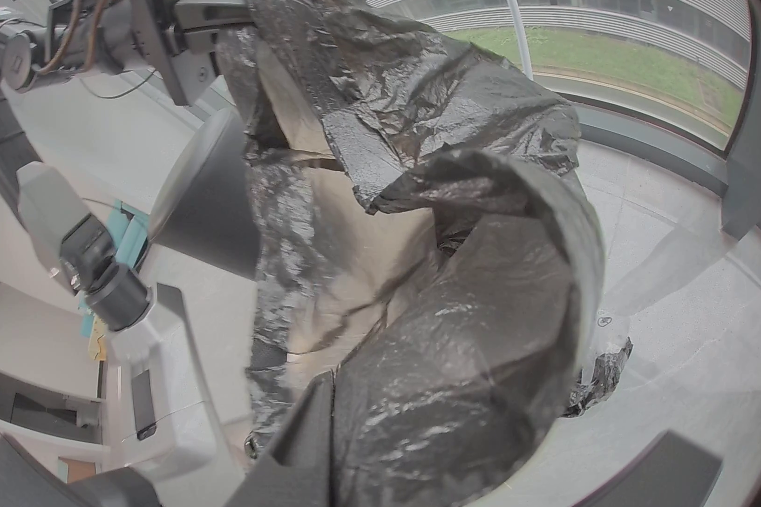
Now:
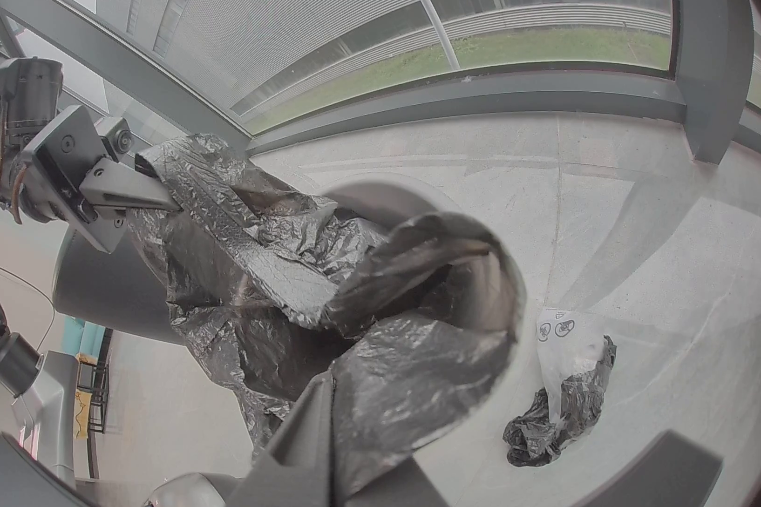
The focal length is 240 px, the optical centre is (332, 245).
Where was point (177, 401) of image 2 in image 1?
[226, 336]
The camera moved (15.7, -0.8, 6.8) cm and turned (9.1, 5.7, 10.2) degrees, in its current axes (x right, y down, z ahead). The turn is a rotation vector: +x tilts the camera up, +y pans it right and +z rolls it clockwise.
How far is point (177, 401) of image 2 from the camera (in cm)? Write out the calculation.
Same point in image 1: (226, 336)
Lens distortion: too large to triangulate
Estimated depth ≈ 72.7 cm
